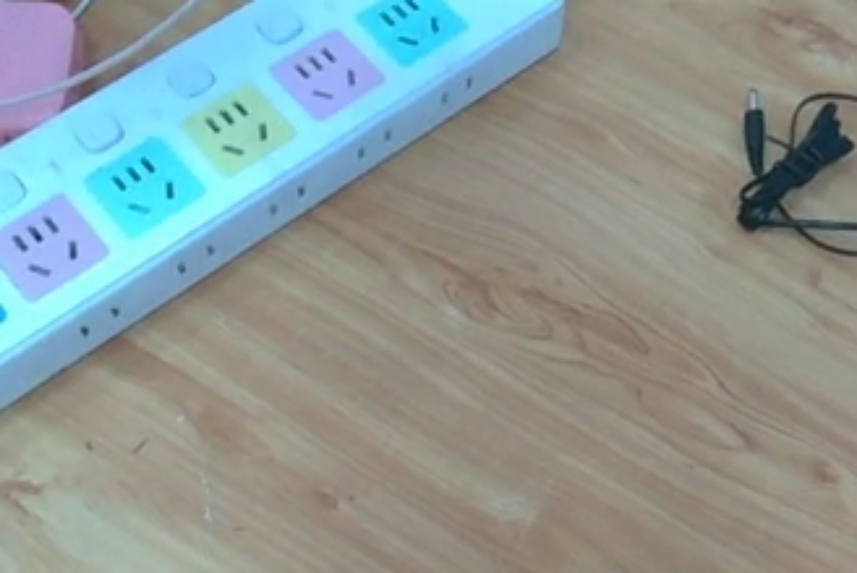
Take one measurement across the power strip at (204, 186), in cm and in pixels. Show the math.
Real span ≈ 8.2 cm
Opposite edges: (136, 72), (242, 250)
Span in the image = √((242 - 136)² + (250 - 72)²) = 207 px
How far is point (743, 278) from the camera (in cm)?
44.7
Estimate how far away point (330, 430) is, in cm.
41.6
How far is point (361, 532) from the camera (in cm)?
40.1
